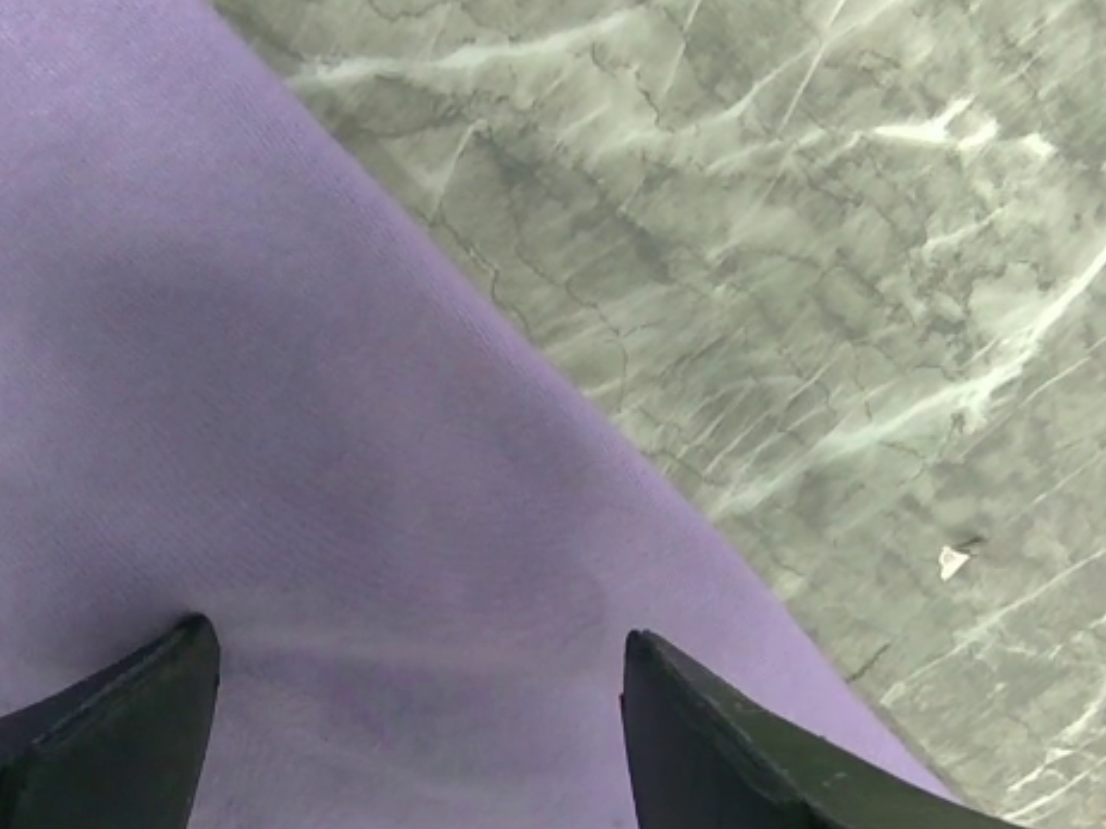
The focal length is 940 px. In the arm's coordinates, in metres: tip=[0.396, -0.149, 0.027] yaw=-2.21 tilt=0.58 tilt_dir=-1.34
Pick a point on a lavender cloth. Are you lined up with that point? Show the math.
Lavender cloth: at (75, 357)
Going straight down, the gripper lands at: (394, 620)
Gap right in the image: about -0.042 m
Gap up in the image: about 0.048 m
Image right, in the arm's axes = (cos(yaw), sin(yaw)) = (cos(-2.21), sin(-2.21)) = (-0.597, -0.803)
Image up, in the arm's axes = (-sin(yaw), cos(yaw)) = (0.803, -0.597)
Move = gap right * image right + gap up * image up = -0.042 * (-0.597, -0.803) + 0.048 * (0.803, -0.597) = (0.064, 0.005) m
New position = tip + move = (0.396, -0.149) + (0.064, 0.005) = (0.460, -0.144) m
Distance to move = sqrt(0.064^2 + 0.005^2) = 0.064 m
Lined up (within 0.02 m)? 0.064 >= 0.02, so no
